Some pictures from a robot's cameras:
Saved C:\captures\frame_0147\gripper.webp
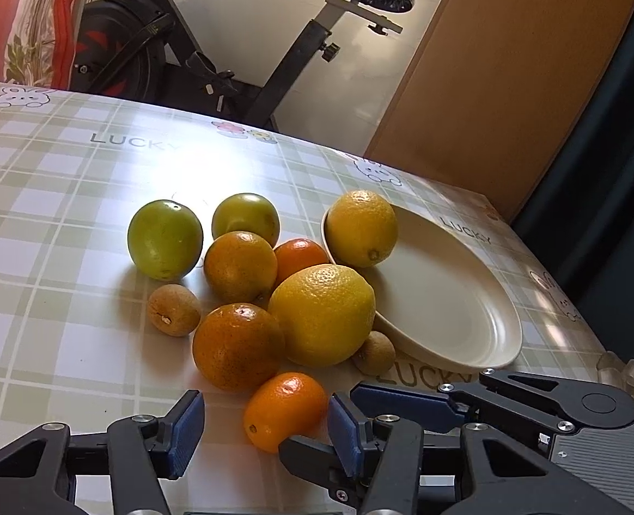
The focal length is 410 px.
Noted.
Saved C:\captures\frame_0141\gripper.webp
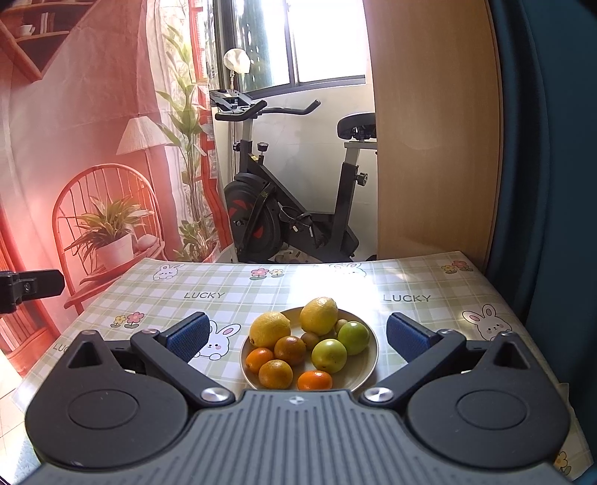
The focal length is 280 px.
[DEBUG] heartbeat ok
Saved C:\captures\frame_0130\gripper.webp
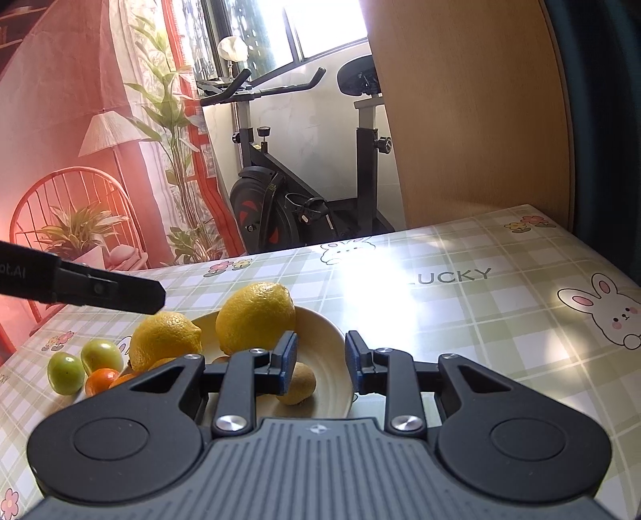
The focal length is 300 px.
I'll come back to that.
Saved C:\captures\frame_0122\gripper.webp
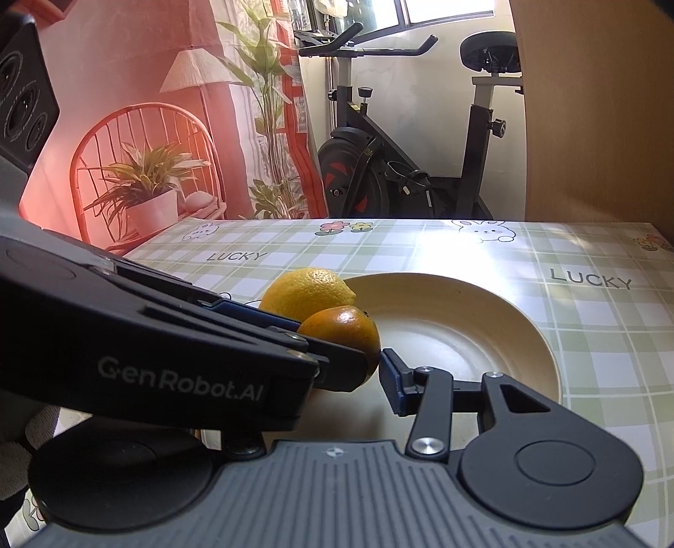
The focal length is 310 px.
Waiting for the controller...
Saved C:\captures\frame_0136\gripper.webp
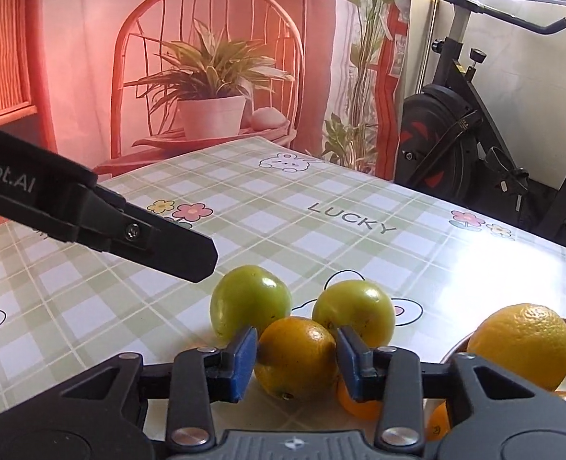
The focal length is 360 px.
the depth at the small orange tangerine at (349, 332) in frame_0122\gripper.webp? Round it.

The distance from the camera to the small orange tangerine at (349, 332) in frame_0122\gripper.webp comes out to 13 centimeters.

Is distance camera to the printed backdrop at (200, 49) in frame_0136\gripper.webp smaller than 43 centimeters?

no

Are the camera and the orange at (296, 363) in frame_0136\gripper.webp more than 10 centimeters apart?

yes

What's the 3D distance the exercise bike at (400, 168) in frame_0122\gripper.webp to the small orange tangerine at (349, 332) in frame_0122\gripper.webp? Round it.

In the real scene, the exercise bike at (400, 168) in frame_0122\gripper.webp and the small orange tangerine at (349, 332) in frame_0122\gripper.webp are separated by 82 centimeters, point to point.

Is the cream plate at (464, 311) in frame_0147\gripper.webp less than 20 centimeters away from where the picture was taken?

no

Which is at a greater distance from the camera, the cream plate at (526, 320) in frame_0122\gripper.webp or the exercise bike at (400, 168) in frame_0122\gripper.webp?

Comparing the cream plate at (526, 320) in frame_0122\gripper.webp with the exercise bike at (400, 168) in frame_0122\gripper.webp, the object at greater depth is the exercise bike.

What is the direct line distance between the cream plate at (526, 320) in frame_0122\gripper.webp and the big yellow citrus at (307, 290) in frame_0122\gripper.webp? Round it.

The 3D distance between the cream plate at (526, 320) in frame_0122\gripper.webp and the big yellow citrus at (307, 290) in frame_0122\gripper.webp comes to 13 centimeters.

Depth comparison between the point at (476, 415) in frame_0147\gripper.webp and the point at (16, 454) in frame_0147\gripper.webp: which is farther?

In terms of distance to the camera, between the point at (476, 415) in frame_0147\gripper.webp and the point at (16, 454) in frame_0147\gripper.webp the larger belongs to the point at (476, 415) in frame_0147\gripper.webp.

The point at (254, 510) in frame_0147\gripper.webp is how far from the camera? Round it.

The distance from the camera to the point at (254, 510) in frame_0147\gripper.webp is 15 centimeters.

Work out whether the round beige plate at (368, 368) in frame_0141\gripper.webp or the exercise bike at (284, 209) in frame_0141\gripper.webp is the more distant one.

Of the round beige plate at (368, 368) in frame_0141\gripper.webp and the exercise bike at (284, 209) in frame_0141\gripper.webp, the more distant from the viewpoint is the exercise bike.

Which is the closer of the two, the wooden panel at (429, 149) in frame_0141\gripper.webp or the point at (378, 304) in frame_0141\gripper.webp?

The wooden panel at (429, 149) in frame_0141\gripper.webp and the point at (378, 304) in frame_0141\gripper.webp differ in depth, and the closer of them is the point at (378, 304) in frame_0141\gripper.webp.

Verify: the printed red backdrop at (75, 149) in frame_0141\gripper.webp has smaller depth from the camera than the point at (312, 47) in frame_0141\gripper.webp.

yes

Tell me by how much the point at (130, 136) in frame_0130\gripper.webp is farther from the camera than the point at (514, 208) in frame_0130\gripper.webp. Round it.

Taking the point at (514, 208) in frame_0130\gripper.webp as the reference, the point at (130, 136) in frame_0130\gripper.webp is farther away by 35 centimeters.

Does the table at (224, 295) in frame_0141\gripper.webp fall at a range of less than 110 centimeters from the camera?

yes

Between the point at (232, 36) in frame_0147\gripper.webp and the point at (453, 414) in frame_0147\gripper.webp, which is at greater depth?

Comparing the point at (453, 414) in frame_0147\gripper.webp and the point at (232, 36) in frame_0147\gripper.webp, the more distant object is the point at (232, 36) in frame_0147\gripper.webp.

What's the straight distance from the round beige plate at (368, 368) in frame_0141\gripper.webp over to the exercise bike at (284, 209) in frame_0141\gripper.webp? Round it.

The distance of the round beige plate at (368, 368) in frame_0141\gripper.webp from the exercise bike at (284, 209) in frame_0141\gripper.webp is about 83 centimeters.

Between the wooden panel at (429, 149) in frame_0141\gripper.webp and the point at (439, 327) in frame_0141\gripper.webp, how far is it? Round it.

As the crow flies, the point at (439, 327) in frame_0141\gripper.webp to the wooden panel at (429, 149) in frame_0141\gripper.webp is 39 centimeters.

